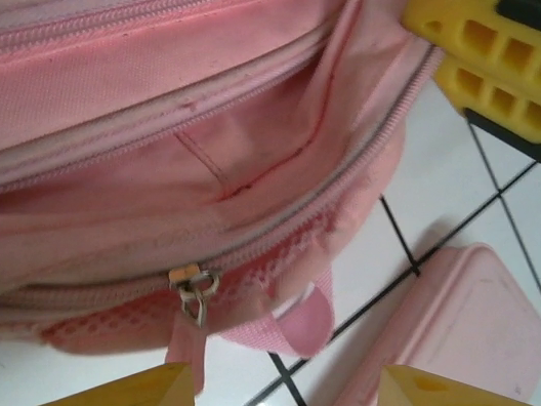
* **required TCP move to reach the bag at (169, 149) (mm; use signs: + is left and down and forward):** (44, -33, 84)
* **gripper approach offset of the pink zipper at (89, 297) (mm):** 38
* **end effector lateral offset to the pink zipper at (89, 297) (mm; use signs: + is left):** 63
